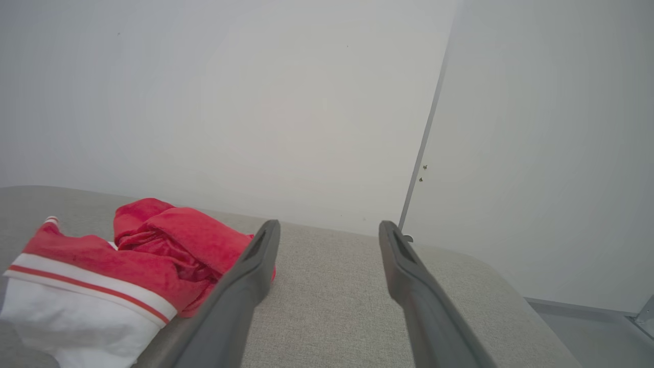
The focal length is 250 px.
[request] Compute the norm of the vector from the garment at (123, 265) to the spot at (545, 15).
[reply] 35.5 in
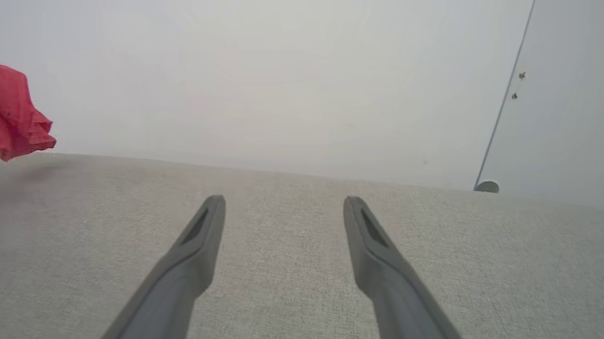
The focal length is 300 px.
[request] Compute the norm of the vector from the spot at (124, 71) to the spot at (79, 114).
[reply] 6.5 in
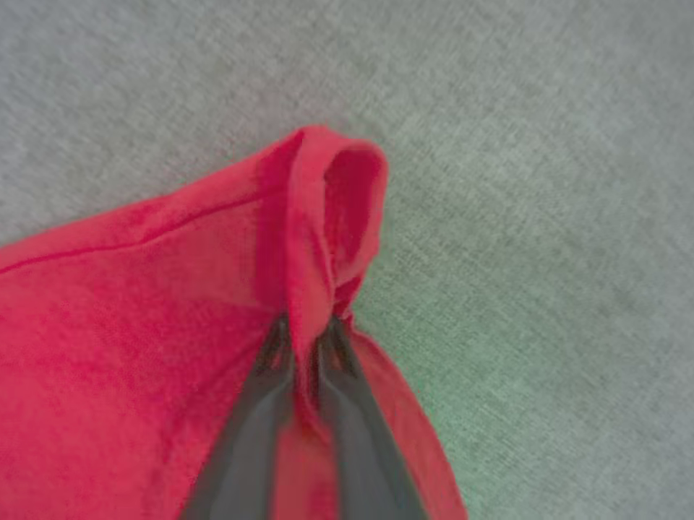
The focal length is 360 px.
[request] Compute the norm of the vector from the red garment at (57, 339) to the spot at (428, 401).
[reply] 4.0 in
